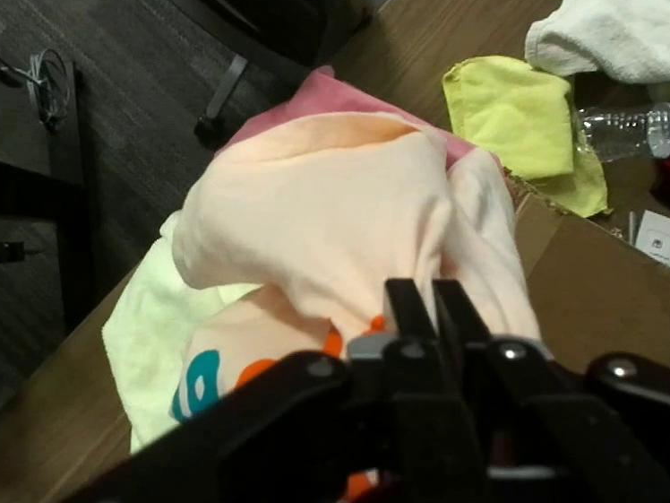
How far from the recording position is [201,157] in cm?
146.3

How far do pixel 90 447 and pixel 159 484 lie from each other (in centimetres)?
73.9

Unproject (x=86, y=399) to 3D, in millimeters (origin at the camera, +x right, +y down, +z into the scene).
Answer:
(-288, 171, 754)

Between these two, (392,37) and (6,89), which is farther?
(6,89)

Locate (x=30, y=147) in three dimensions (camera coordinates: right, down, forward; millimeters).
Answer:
(-664, -227, 1400)

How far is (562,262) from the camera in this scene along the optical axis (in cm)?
54.6

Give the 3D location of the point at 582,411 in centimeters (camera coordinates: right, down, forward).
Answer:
(3.8, 2.4, 10.3)

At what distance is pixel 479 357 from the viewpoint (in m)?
0.134

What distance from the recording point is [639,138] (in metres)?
0.792

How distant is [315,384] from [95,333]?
0.700 meters

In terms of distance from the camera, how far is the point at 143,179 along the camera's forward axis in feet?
4.756

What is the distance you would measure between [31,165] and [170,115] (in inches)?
12.55

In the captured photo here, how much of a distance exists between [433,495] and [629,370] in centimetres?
5.7

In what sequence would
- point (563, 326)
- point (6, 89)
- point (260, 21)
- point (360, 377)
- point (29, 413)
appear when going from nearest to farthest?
point (360, 377) → point (563, 326) → point (29, 413) → point (260, 21) → point (6, 89)

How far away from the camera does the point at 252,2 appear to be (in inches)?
35.83

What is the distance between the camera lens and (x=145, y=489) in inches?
3.53

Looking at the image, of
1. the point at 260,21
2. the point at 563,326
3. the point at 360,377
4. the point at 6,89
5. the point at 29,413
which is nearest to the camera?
the point at 360,377

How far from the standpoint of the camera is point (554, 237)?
1.787 ft

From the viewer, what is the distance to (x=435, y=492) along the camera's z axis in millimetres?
84

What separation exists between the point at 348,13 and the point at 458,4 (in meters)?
0.158

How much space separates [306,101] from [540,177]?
376 mm

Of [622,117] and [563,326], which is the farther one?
[622,117]

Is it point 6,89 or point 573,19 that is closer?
point 573,19
